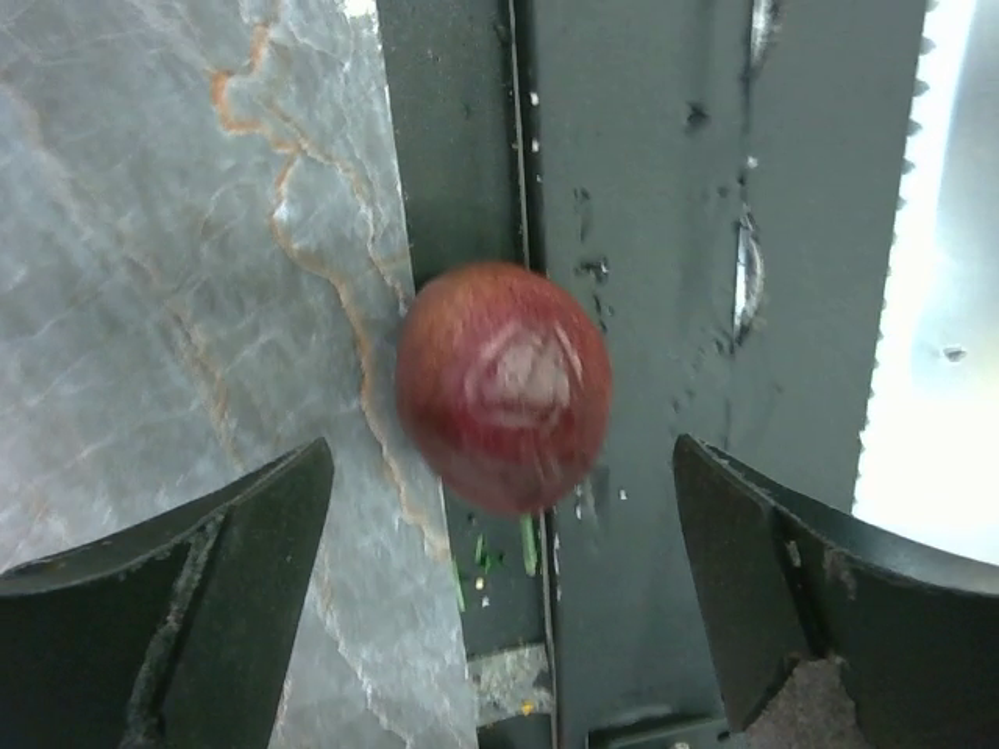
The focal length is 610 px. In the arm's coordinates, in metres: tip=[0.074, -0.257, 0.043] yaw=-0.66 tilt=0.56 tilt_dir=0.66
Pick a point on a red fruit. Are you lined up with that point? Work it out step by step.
Red fruit: at (501, 365)
Where the gripper would land: (501, 453)
Error right in the image ≈ -0.001 m
Error up in the image ≈ 0.024 m
Image right, in the arm's axes = (cos(yaw), sin(yaw)) = (cos(-0.66), sin(-0.66)) = (0.790, -0.613)
Image up, in the arm's axes = (-sin(yaw), cos(yaw)) = (0.613, 0.790)
Move = error right * image right + error up * image up = -0.001 * (0.790, -0.613) + 0.024 * (0.613, 0.790) = (0.014, 0.020) m
Goal = tip + move = (0.074, -0.257) + (0.014, 0.020) = (0.088, -0.237) m
Length of the move = sqrt(0.014^2 + 0.020^2) = 0.024 m
Lined up (within 0.02 m)? 0.024 >= 0.02, so no
